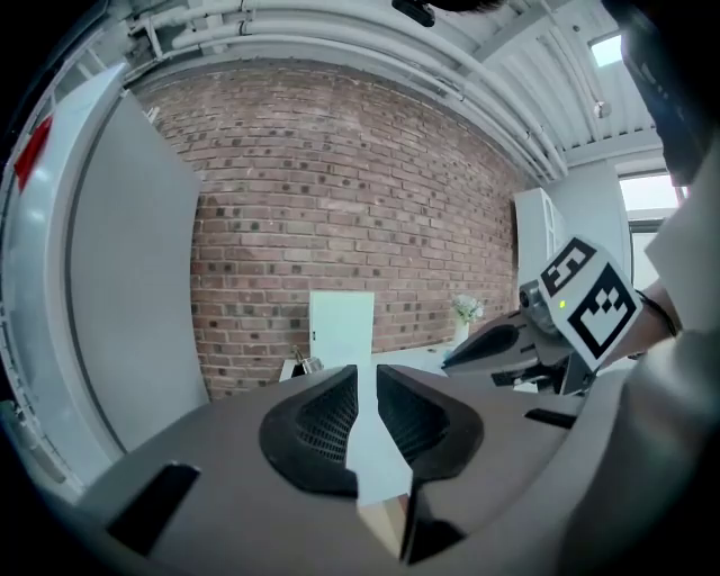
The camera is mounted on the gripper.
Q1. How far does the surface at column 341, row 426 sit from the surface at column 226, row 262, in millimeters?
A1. roughly 750 millimeters

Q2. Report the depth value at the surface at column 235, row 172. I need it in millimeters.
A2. Depth: 553 millimeters.

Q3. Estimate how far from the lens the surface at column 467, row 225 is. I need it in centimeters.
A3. Approximately 97.6 centimeters.

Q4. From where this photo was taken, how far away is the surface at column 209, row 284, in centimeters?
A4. Depth: 56.3 centimeters.

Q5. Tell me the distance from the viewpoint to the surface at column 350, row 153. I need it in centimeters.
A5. Its depth is about 70.5 centimeters.

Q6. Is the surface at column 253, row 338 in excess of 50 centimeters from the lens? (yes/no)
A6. yes

